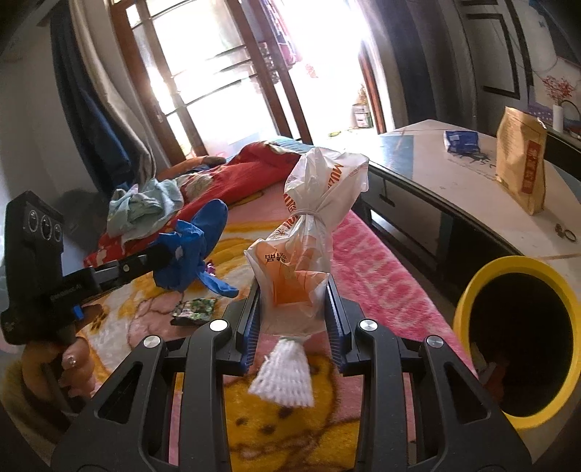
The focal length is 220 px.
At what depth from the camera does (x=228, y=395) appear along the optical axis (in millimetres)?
185

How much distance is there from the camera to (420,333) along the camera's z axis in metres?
0.18

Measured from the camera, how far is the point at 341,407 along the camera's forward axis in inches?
5.88

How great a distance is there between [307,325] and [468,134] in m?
0.97

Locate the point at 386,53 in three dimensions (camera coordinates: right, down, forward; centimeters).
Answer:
(68.6, -127.6, 112.1)

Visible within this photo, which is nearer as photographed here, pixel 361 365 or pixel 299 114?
pixel 361 365

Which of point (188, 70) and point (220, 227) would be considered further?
point (188, 70)

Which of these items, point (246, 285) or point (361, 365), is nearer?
point (361, 365)

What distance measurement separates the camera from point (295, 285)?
99mm

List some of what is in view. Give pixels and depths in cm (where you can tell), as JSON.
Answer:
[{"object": "thin white plastic bag", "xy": [309, 232], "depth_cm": 13.4}, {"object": "round yellow bin", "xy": [516, 341]}, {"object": "white foam net", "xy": [285, 374]}, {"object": "desk", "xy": [454, 174], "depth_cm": 56.7}]

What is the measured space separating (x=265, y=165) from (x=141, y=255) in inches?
18.09

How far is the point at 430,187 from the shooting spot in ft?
1.84

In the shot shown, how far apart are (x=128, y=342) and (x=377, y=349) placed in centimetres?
41.1

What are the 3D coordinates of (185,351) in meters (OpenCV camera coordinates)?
(-0.039, 0.045, 0.068)

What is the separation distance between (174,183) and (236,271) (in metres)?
0.46

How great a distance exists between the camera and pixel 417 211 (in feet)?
2.19

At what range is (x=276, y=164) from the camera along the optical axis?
54.3cm

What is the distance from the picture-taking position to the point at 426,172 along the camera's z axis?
63.1 cm
